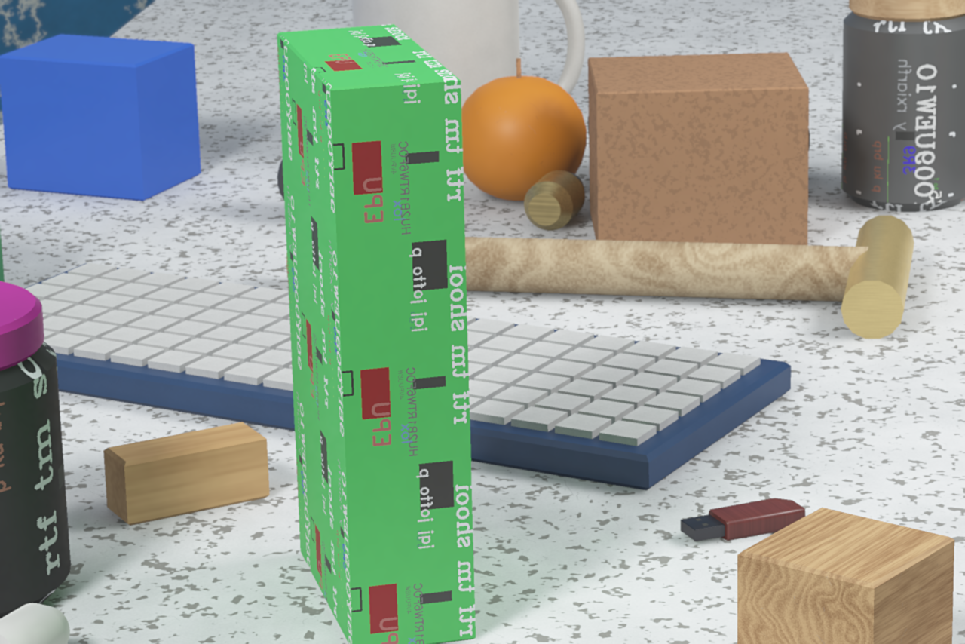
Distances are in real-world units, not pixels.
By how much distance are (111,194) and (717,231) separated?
1.099 ft

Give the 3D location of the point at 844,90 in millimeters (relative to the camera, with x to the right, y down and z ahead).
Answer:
(183, -117, 1453)

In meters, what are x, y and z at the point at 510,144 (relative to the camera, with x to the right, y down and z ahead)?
(0.014, -0.090, 1.453)

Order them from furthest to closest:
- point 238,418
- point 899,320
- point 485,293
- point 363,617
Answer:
1. point 485,293
2. point 899,320
3. point 238,418
4. point 363,617

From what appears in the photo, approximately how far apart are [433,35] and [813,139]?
0.231 metres

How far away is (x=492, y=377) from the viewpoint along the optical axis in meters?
1.152

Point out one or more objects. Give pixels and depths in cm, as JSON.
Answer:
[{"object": "keyboard", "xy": [514, 374], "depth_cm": 115.5}]

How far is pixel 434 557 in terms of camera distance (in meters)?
0.929

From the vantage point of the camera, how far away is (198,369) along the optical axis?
1.172 meters

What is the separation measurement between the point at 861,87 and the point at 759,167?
0.096 metres

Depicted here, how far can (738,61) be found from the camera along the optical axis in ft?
4.668

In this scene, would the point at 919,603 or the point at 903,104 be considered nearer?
the point at 919,603

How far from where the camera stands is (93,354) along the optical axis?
1198mm

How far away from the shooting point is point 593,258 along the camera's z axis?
1305mm

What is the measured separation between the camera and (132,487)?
104.5 cm

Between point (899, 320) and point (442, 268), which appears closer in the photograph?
point (442, 268)

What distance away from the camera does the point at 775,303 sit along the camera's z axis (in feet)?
4.267

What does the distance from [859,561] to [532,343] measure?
0.351 metres
